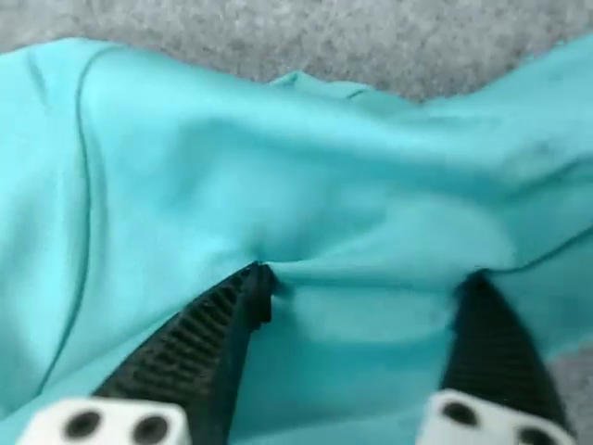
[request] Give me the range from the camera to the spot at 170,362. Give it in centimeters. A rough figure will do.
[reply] About 9cm
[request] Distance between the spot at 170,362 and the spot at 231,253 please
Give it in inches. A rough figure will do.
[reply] About 2in
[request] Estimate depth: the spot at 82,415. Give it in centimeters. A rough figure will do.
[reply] About 7cm
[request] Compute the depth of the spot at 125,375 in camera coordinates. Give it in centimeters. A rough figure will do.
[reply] About 9cm
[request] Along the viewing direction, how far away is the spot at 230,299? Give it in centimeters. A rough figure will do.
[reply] About 11cm
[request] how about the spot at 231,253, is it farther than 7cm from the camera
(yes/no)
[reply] Yes
